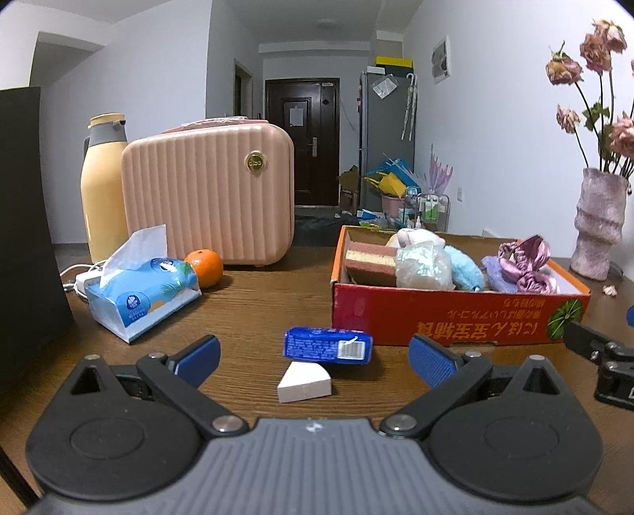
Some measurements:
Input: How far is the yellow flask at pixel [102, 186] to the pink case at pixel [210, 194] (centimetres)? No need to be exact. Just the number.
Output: 25
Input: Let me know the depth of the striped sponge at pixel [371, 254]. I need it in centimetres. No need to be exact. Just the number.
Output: 34
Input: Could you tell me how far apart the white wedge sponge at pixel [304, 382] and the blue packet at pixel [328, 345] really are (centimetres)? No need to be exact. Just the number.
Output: 4
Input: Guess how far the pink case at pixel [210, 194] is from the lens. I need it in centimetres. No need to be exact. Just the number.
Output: 44
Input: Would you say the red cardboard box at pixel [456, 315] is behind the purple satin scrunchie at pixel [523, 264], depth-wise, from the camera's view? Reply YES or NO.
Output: NO
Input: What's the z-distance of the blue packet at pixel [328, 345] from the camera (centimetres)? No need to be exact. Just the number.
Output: 25
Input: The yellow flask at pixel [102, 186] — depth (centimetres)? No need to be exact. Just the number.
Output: 45
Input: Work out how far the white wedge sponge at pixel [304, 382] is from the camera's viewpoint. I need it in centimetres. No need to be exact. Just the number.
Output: 23
